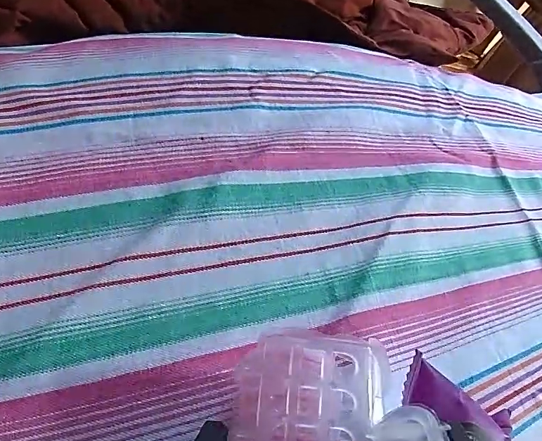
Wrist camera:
What distance is pixel [183, 280] from the camera at?
14.4 centimetres
how far away is pixel [515, 289] from the camera in this shot
19.3 centimetres
distance from camera to pixel [195, 241]?
15.5 centimetres
Camera distance of pixel [183, 292]?
14.2 centimetres
